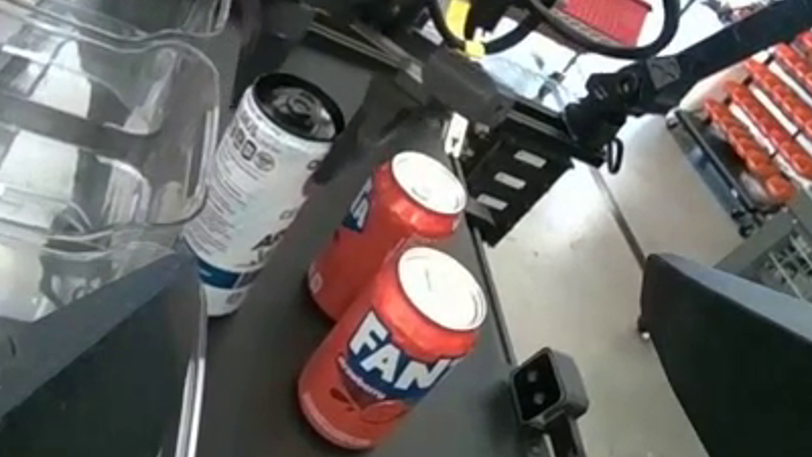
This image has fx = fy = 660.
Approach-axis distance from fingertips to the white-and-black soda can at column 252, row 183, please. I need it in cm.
To be level with the white-and-black soda can at column 252, row 183, the gripper must still advance 23.2 centimeters.

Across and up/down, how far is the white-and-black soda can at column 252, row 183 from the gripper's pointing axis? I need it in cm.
To line the gripper up with the white-and-black soda can at column 252, row 183 in its own frame, it should move 7.1 centimeters left and 7.2 centimeters down.

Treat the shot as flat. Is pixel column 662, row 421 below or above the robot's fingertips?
Pixel column 662, row 421 appears below the robot's fingertips in the shot.

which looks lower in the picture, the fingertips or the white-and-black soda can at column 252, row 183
The fingertips are lower in the picture.

